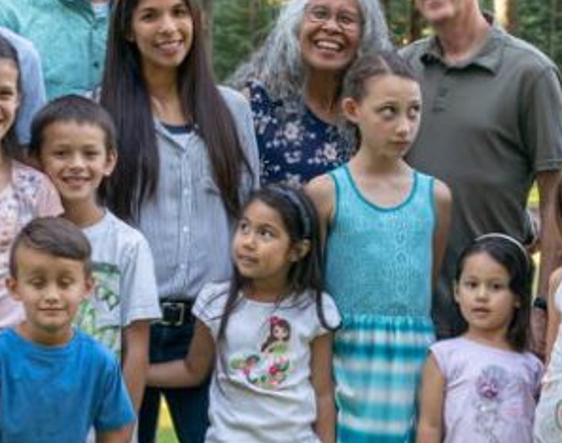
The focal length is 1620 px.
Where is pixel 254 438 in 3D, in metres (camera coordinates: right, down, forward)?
(-0.09, 0.72, 5.37)

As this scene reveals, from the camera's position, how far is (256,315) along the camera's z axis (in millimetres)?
5415

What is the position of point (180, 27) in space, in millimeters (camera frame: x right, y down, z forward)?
(-343, -665, 5621)

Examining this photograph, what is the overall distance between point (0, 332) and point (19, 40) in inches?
45.4

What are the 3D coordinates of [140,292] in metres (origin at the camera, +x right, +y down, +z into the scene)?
(-0.45, 0.23, 5.27)

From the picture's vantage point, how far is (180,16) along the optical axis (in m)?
5.64

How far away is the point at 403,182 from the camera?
563 centimetres

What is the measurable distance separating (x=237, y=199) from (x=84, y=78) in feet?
2.86

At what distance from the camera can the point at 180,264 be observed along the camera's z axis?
5581mm

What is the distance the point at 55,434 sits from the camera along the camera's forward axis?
16.1ft

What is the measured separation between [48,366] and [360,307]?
118 cm

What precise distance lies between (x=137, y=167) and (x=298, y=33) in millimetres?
836

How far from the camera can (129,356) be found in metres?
5.30

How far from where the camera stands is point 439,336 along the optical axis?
5.96 m

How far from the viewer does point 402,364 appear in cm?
553

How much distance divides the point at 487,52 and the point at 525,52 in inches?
5.7

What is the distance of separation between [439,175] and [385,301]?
0.64 metres

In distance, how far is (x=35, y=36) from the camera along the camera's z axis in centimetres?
610
